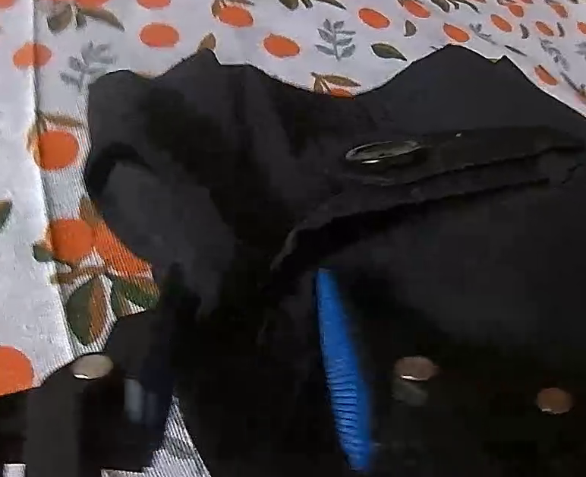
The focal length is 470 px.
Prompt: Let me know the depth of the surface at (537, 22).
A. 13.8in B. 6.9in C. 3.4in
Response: A

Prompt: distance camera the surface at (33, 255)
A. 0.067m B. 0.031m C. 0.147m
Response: C

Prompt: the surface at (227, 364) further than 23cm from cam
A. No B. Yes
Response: A

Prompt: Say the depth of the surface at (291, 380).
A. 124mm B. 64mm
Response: A

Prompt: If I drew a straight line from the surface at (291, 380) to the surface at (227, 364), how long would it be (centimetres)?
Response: 1.8cm

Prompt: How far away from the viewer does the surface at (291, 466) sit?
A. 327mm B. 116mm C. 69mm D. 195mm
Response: B

